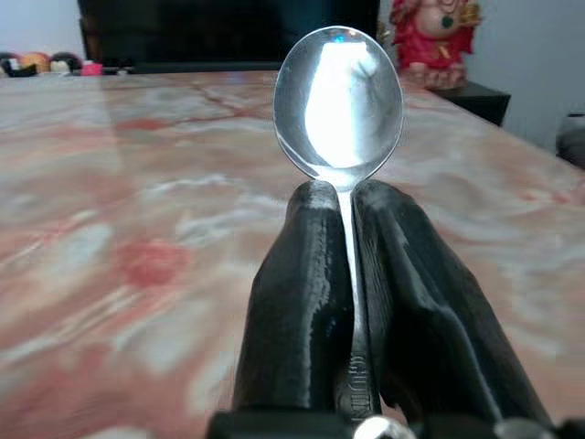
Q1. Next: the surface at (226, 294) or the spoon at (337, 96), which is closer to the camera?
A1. The spoon at (337, 96)

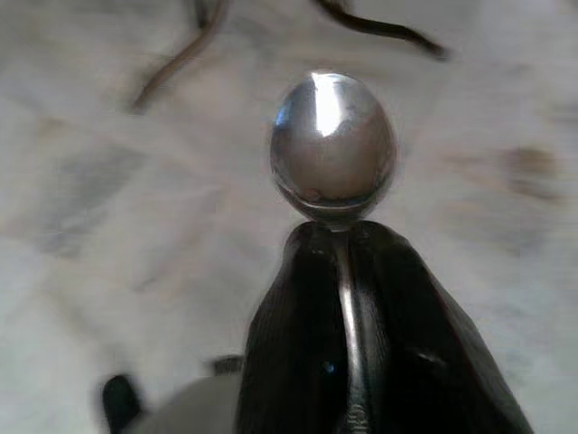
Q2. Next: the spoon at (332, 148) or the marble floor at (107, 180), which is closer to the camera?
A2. The spoon

